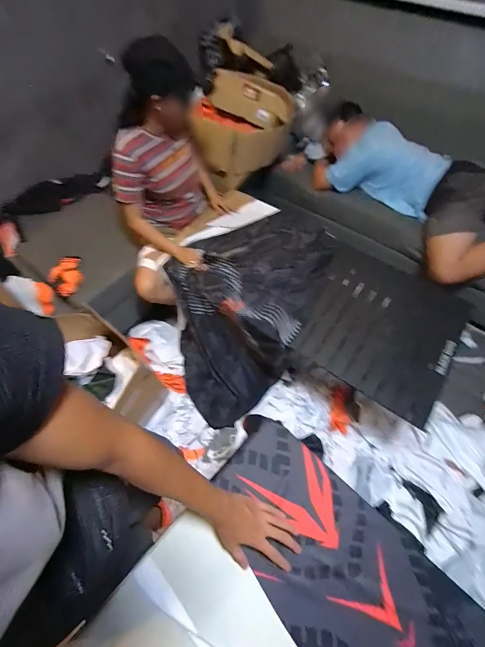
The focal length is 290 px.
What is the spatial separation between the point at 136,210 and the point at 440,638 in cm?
139.9

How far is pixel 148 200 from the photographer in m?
1.251

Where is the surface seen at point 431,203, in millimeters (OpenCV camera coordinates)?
(913, -579, 1415)

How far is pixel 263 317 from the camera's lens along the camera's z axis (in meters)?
1.155

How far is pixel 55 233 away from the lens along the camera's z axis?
4.829 ft

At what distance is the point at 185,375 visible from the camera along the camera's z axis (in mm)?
1333

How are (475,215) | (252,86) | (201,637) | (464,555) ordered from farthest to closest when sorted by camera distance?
(252,86) > (475,215) > (464,555) > (201,637)

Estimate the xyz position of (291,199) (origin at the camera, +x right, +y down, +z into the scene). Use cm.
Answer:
(27.8, -70.7, 166.5)

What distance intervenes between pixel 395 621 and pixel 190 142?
1557mm

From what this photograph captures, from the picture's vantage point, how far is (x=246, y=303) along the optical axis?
118.5cm

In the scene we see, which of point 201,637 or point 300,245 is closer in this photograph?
point 201,637

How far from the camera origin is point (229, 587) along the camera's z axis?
0.507 meters

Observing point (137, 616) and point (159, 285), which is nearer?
point (137, 616)

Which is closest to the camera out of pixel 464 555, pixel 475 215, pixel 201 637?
pixel 201 637

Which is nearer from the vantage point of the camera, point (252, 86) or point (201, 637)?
point (201, 637)

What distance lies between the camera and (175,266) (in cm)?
125.3

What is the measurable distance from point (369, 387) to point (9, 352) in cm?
104.7

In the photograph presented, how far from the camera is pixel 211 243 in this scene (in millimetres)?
1332

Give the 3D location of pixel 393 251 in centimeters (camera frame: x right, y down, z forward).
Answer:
(81.0, -38.7, 157.2)

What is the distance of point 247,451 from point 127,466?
327mm

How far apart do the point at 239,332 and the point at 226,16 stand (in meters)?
2.081

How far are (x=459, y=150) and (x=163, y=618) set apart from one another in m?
2.458

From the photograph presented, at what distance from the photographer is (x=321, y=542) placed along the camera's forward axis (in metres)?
0.531
